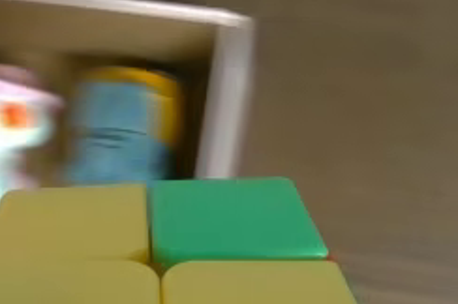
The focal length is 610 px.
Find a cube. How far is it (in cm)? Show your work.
Pixel: (218, 218)
Endpoints: (150, 225), (308, 215)
Apparent size = √((308 - 150)² + (225 - 215)²) = 158 px
Actual size ≈ 2.4 cm
Distance = focal length × actual size / apparent size = 610 × 2.4 / 158 = 9.3 cm
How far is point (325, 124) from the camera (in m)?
0.384
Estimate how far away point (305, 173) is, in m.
0.381
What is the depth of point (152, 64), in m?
0.388
